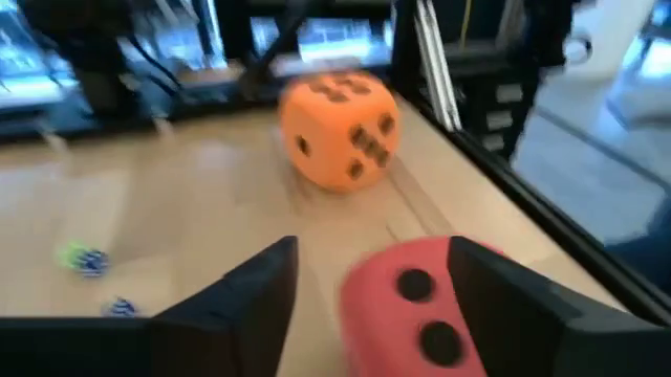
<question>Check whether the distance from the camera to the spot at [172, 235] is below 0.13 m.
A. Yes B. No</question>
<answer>B.</answer>
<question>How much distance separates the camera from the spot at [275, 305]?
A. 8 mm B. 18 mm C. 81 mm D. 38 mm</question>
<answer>C.</answer>
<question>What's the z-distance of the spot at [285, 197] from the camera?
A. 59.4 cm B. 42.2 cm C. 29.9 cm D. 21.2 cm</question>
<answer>C.</answer>
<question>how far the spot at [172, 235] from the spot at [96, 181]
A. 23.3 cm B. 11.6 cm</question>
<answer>B.</answer>
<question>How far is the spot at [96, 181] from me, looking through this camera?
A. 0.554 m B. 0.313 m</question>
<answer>B.</answer>
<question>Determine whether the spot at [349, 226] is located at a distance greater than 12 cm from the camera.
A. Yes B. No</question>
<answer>A.</answer>
